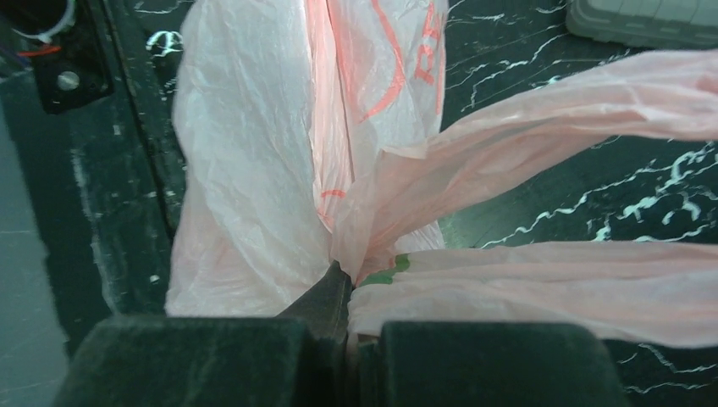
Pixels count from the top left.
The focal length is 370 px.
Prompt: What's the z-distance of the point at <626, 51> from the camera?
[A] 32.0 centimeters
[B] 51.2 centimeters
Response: A

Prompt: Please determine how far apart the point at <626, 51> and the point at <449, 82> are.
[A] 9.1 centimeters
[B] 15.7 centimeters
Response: B

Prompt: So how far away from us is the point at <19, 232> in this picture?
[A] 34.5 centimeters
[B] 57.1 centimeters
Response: A

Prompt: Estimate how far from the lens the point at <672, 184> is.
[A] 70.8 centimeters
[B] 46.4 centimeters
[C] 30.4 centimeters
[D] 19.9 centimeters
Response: C

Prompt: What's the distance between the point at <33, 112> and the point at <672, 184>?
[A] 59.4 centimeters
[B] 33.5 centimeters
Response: A

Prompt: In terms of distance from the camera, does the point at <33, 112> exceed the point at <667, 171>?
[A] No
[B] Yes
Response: B

